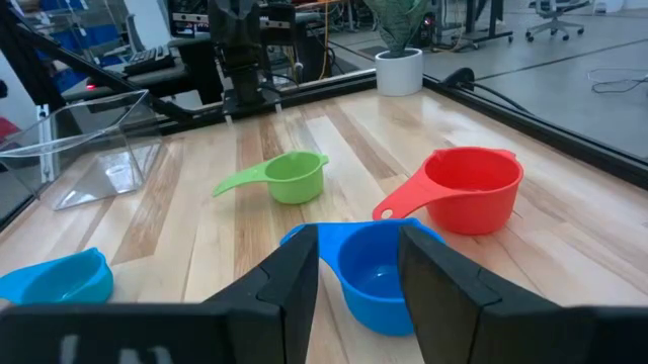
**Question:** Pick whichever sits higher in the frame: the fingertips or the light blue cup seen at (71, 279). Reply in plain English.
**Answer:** In the frame, the fingertips appear higher than the light blue cup seen at (71, 279).

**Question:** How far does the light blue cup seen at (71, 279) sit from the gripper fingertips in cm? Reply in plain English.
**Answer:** Measured from the fingertips, the light blue cup seen at (71, 279) is 32.1 cm away.

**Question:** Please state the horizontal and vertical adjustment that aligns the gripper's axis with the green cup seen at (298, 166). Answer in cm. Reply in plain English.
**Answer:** The in-plane displacement from the gripper axis to the green cup seen at (298, 166) amounts to 4.8 cm left and 6.2 cm down.

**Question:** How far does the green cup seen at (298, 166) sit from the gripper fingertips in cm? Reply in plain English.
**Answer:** Measured from the fingertips, the green cup seen at (298, 166) is 29.0 cm away.

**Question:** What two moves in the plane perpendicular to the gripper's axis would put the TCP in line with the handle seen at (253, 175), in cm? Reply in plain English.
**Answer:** In the tool frame, pointing the fingers straight at the handle seen at (253, 175) calls for a shift of 9.7 cm left and 6.6 cm down.

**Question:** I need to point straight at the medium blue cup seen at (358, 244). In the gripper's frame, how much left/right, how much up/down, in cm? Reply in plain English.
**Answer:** To line the gripper up with the medium blue cup seen at (358, 244) in its own frame, it should move 1.2 cm right and 7.6 cm down.

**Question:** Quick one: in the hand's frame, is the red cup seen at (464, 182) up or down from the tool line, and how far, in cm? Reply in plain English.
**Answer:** The TCP, moving up or down in gripper coordinates to center on the red cup seen at (464, 182), needs to go 5.6 cm down.

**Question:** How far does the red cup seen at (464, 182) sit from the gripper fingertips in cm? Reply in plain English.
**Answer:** Measured from the fingertips, the red cup seen at (464, 182) is 24.7 cm away.

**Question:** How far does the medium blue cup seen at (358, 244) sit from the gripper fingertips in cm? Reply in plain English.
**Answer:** Measured from the fingertips, the medium blue cup seen at (358, 244) is 14.5 cm away.

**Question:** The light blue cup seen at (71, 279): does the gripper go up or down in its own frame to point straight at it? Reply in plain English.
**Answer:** In gripper coordinates, pointing straight at the light blue cup seen at (71, 279) requires the gripper to move down.

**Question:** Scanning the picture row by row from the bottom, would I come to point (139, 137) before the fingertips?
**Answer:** No.

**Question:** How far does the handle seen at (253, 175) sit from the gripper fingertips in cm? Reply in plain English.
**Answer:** Measured from the fingertips, the handle seen at (253, 175) is 28.1 cm away.

